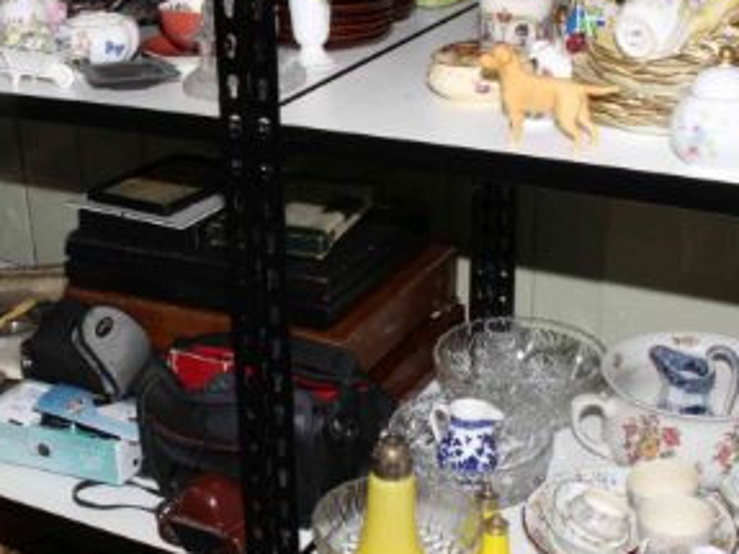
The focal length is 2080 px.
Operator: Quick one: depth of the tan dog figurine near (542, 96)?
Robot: 219.5 centimeters.
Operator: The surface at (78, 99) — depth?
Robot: 241.3 centimeters.
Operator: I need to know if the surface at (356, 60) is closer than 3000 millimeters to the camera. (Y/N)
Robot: Y.
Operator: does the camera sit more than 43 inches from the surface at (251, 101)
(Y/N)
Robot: Y.
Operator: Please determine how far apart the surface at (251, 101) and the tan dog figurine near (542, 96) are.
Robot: 31.5 centimeters.
